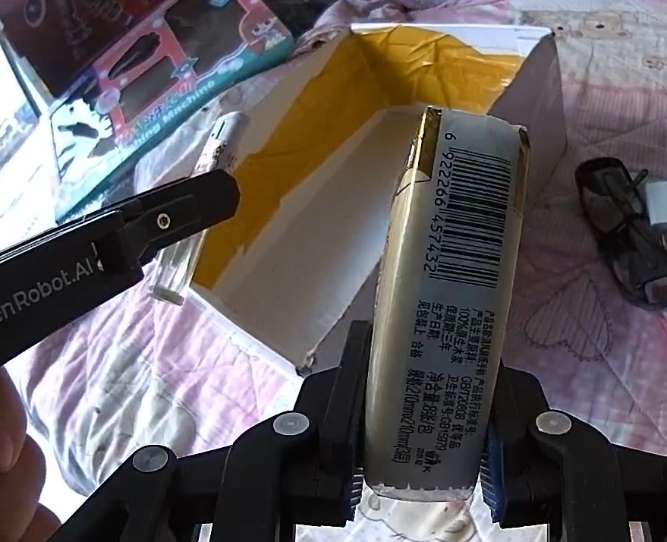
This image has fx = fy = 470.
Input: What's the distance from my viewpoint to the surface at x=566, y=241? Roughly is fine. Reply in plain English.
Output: From where the picture was taken, the surface at x=566, y=241 is about 326 millimetres away.
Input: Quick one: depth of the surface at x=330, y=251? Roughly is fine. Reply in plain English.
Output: Along the camera's viewing axis, the surface at x=330, y=251 is 428 millimetres out.
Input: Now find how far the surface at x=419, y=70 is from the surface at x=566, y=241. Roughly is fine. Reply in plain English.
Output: The distance separating the surface at x=566, y=241 and the surface at x=419, y=70 is roughly 226 millimetres.
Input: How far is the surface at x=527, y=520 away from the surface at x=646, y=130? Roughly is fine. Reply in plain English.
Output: The surface at x=646, y=130 lies at a distance from the surface at x=527, y=520 of about 411 millimetres.
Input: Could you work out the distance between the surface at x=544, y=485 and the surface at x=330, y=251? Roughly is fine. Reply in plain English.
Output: A string stretched from the surface at x=544, y=485 to the surface at x=330, y=251 would measure 368 millimetres.
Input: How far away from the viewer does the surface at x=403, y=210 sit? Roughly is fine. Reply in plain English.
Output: The surface at x=403, y=210 has a depth from the camera of 81 millimetres.
